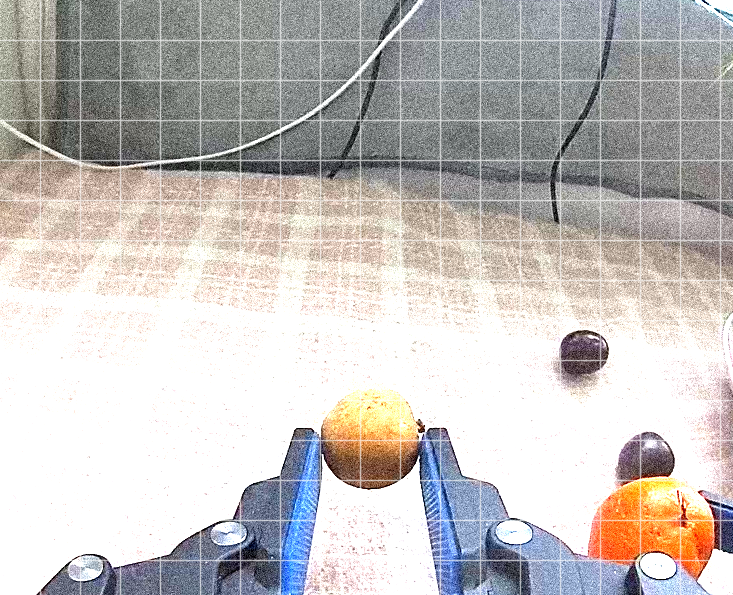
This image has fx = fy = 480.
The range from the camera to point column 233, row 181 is 0.280 meters.
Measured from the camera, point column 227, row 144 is 0.300 meters away.
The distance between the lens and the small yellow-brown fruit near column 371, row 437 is 0.114 meters.
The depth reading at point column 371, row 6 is 0.243 meters.
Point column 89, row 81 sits 0.258 meters from the camera.
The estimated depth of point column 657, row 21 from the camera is 0.239 meters.
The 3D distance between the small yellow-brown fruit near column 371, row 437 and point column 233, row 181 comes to 0.214 meters.
